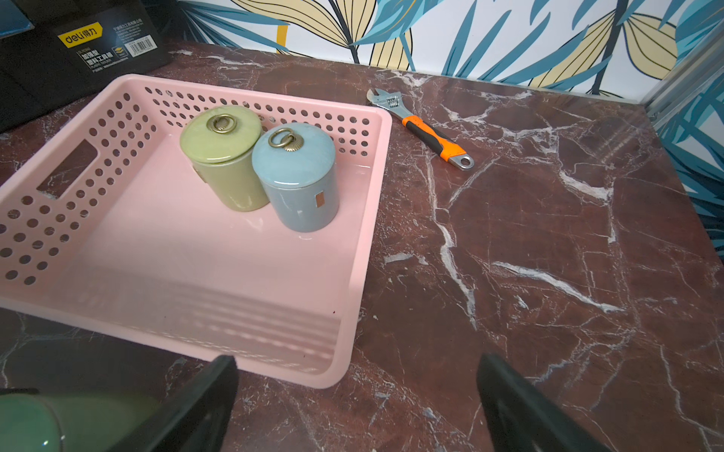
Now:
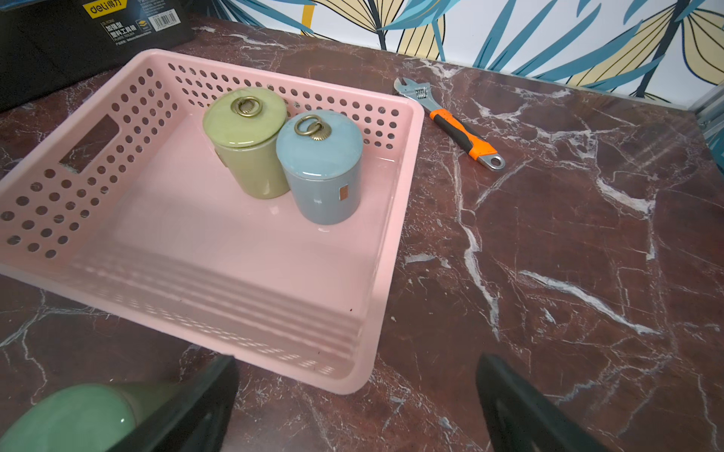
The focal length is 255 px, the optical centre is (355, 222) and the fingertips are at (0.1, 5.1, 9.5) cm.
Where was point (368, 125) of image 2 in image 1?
[342, 135]
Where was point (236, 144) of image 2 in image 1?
[213, 160]
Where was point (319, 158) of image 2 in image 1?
[294, 168]
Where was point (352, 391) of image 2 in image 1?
[332, 385]
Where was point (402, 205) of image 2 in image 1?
[373, 206]
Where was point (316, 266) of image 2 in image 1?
[298, 272]
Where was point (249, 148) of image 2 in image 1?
[226, 162]
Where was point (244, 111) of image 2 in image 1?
[219, 128]
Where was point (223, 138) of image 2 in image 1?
[201, 154]
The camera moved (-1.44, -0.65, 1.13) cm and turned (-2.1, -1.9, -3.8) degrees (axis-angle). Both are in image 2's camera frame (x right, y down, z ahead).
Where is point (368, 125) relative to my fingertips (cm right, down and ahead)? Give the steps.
Match in image 1: (342, 135)
Lens distortion: small, but non-square pixels can throw off triangulation
Estimated depth ≈ 30.1 cm
Right of the camera ≈ 1.6 cm
Down from the camera ≈ -10.6 cm
From the fingertips = (right, down, depth) − fingertips = (1.6, -10.6, 30.1) − (0.1, 5.1, 9.5) = (1.5, -15.7, 20.6) cm
Would closing now pinch that exact spot? no
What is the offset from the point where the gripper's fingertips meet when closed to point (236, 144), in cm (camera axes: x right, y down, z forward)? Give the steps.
Match in image 1: (213, 160)
Lens distortion: small
With the camera's turn undone = (213, 160) rotated by (2.1, 1.9, 3.8) degrees = (227, 142)
Disparity in x = 227 − 236 = -9 px, too small to triangulate
Estimated depth ≈ 23.2 cm
Right of the camera ≈ -10.9 cm
Down from the camera ≈ -6.6 cm
From the fingertips = (right, down, depth) − fingertips = (-10.9, -6.6, 23.2) − (0.1, 5.1, 9.5) = (-11.0, -11.7, 13.7) cm
Would closing now pinch that exact spot? no
